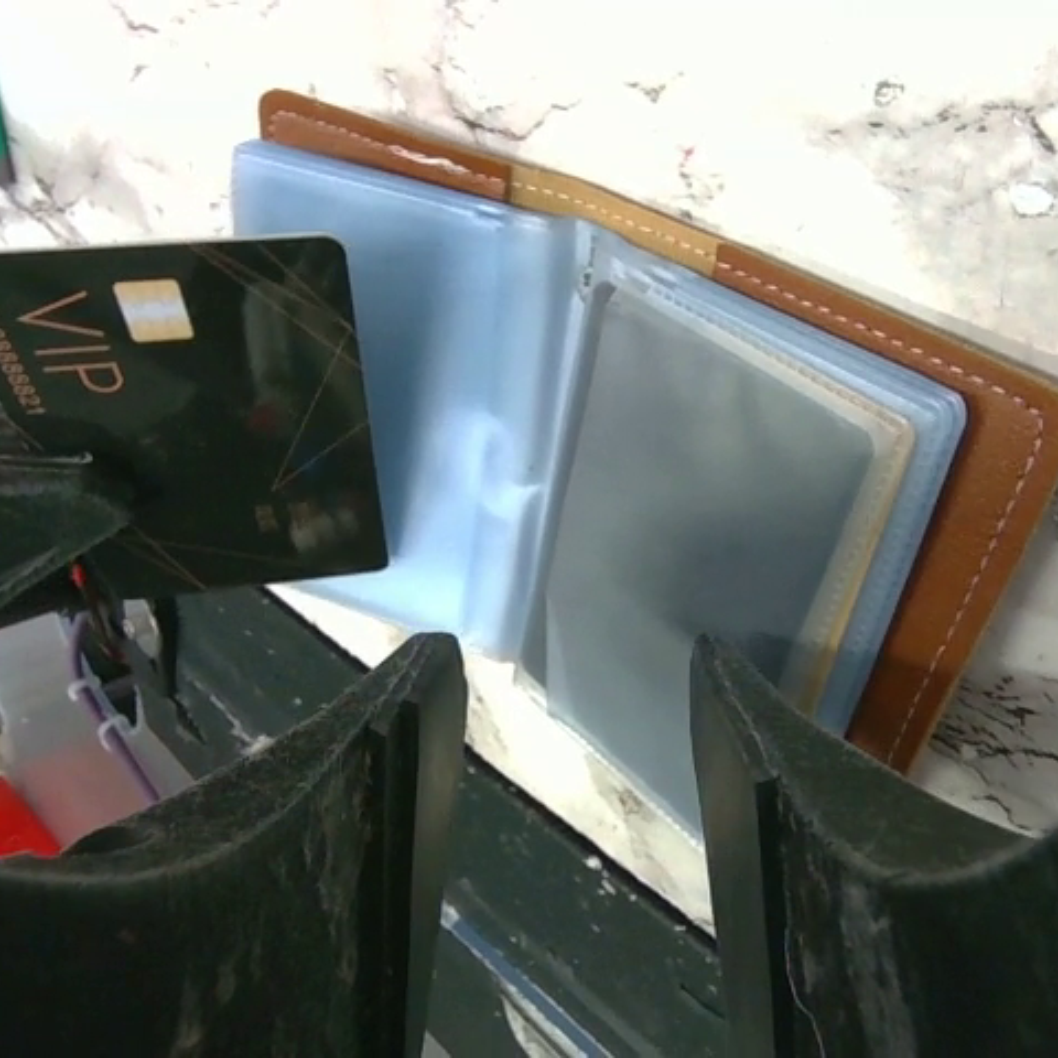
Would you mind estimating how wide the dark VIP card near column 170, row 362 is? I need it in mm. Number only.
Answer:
54
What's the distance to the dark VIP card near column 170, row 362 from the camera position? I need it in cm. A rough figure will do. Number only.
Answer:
14
